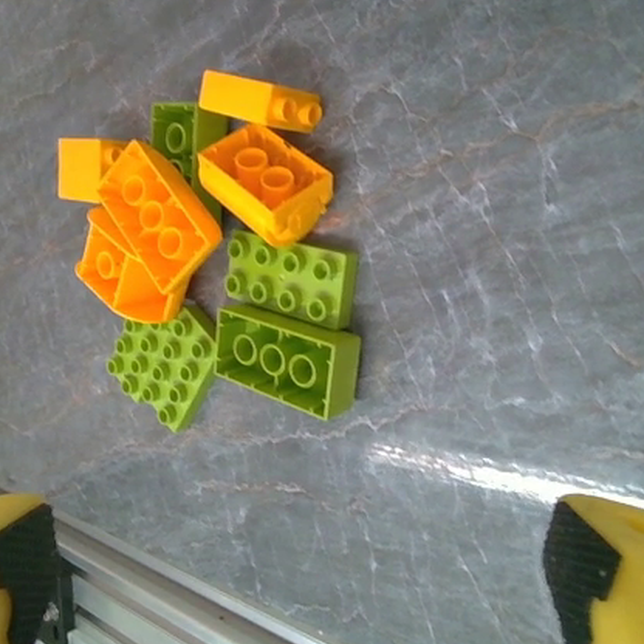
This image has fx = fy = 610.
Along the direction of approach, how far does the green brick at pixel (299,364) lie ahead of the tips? Something like 14.3 cm.
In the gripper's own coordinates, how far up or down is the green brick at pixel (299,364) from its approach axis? You'd move 6.3 cm down.
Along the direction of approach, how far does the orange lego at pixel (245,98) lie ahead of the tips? Something like 17.5 cm.
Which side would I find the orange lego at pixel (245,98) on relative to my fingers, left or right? I'm going with left.
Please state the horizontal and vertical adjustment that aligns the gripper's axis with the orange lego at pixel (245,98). It's 2.1 cm left and 3.8 cm up in the gripper's frame.
